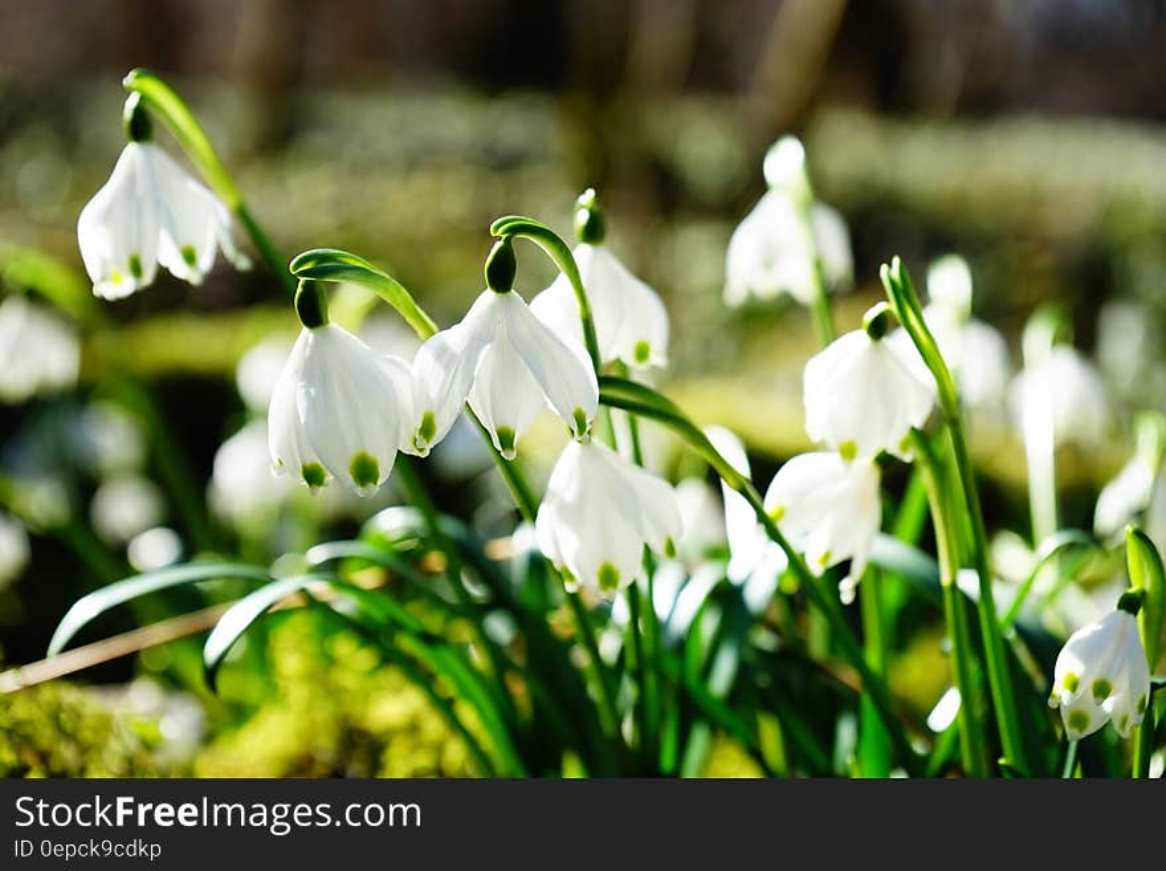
the white flower bell near x=500, y=369 grasp width:
2.6 cm.
the green leaf near x=143, y=589/the white flower bell near x=500, y=369 farther from lens:
The green leaf.
the white petal near x=449, y=371 longest visible dimension:
2.1 cm.
